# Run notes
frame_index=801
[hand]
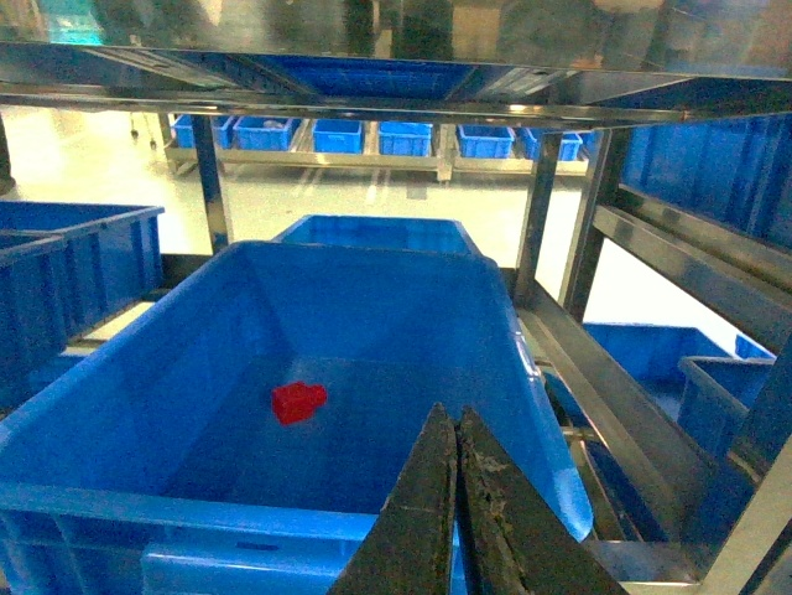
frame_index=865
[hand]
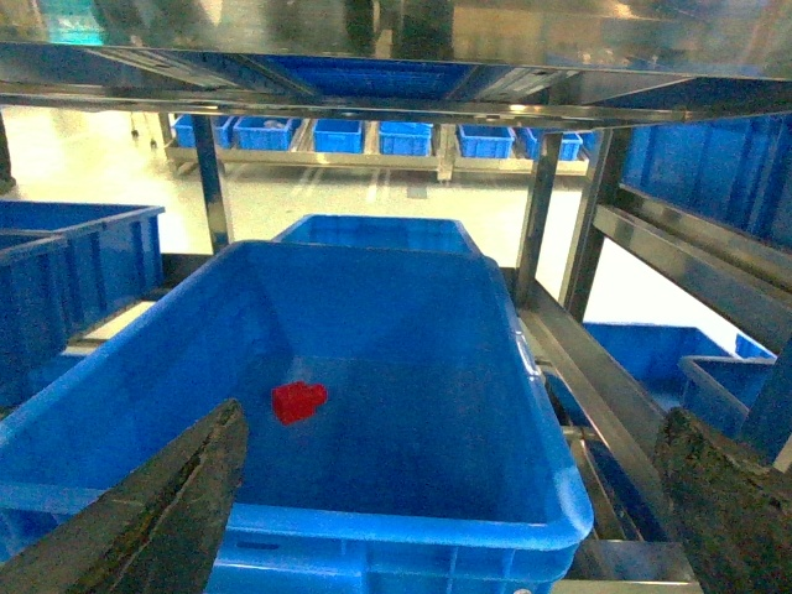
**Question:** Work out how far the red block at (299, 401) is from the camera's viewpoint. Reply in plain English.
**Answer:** Approximately 562 millimeters.

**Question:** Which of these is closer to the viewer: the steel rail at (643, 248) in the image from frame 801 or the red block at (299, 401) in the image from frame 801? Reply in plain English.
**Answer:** The red block, by the look of it.

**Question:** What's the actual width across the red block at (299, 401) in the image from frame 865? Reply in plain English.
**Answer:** That'd be about 44 millimeters.

